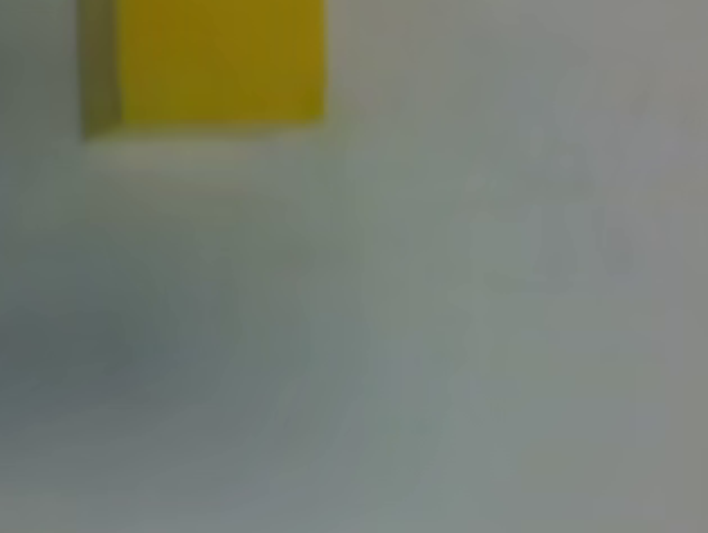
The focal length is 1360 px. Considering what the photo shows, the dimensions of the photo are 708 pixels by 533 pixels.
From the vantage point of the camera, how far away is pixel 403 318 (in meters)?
0.306

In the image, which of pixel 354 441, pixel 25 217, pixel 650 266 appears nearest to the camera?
pixel 25 217

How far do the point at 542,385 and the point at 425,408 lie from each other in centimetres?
3.0

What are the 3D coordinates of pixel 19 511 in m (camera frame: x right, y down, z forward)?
(-0.068, 0.050, 0.273)

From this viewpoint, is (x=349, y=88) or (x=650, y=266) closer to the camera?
(x=349, y=88)

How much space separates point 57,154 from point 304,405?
0.076m

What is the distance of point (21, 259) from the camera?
0.274 meters

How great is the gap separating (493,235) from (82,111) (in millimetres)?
98

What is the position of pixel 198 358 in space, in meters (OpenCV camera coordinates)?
(-0.033, 0.020, 0.288)

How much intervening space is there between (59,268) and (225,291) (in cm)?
3.6

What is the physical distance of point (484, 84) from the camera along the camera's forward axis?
12.38 inches

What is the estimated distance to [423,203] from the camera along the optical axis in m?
0.308

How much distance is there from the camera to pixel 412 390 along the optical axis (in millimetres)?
307

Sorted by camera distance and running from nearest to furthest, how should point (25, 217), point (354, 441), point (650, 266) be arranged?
point (25, 217)
point (354, 441)
point (650, 266)

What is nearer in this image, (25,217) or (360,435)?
(25,217)

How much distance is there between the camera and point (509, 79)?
0.317 m

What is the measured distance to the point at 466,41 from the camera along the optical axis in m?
0.313

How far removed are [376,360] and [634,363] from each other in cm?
6.6

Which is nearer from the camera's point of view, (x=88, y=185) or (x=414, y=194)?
(x=88, y=185)

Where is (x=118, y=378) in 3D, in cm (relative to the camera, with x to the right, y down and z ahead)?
(-4.9, 2.3, 28.1)

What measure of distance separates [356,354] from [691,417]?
8.8 cm

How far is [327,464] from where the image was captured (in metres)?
0.299

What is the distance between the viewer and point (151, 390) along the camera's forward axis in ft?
0.931
